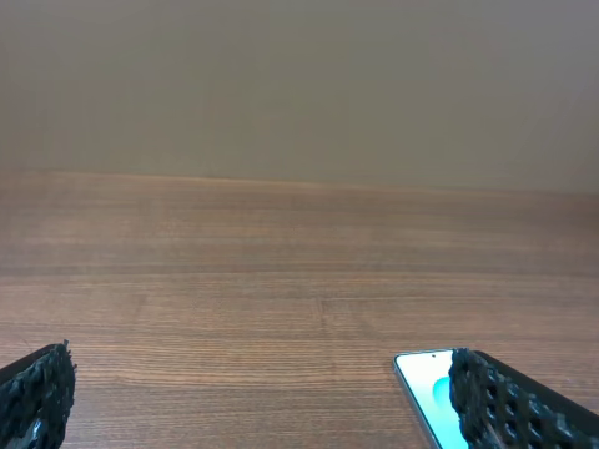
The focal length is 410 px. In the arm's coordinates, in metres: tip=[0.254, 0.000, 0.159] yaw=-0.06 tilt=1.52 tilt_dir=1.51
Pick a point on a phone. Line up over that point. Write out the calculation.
Phone: pixel (421, 367)
Going straight down, the gripper lands: below the picture
Error right in the picture ≈ 0.127 m
Error up in the picture ≈ 0.152 m
Picture right, in the arm's axes = (cos(yaw), sin(yaw)) = (cos(-0.06), sin(-0.06)) = (0.998, -0.060)
Picture up, in the arm's axes = (-sin(yaw), cos(yaw)) = (0.060, 0.998)
Move = error right * picture right + error up * picture up = 0.127 * (0.998, -0.060) + 0.152 * (0.060, 0.998) = (0.136, 0.144) m
New position = tip + move = (0.254, 0.000) + (0.136, 0.144) = (0.390, 0.144) m
Length of the move = sqrt(0.136^2 + 0.144^2) = 0.198 m
Lined up before the move (within 0.02 m)? 0.198 >= 0.02, so no
